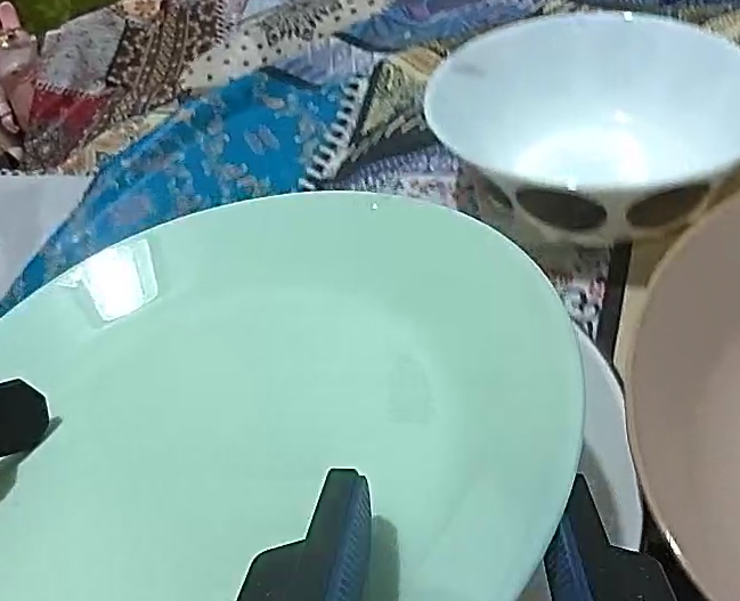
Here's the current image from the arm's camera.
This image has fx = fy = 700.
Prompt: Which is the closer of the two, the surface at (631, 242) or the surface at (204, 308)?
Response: the surface at (204, 308)

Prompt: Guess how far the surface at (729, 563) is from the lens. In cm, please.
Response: approximately 15.2 cm

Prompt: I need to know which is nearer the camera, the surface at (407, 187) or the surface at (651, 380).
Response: the surface at (651, 380)

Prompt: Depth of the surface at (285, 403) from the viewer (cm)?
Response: approximately 16.2 cm

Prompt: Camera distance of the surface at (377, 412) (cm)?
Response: approximately 15.0 cm

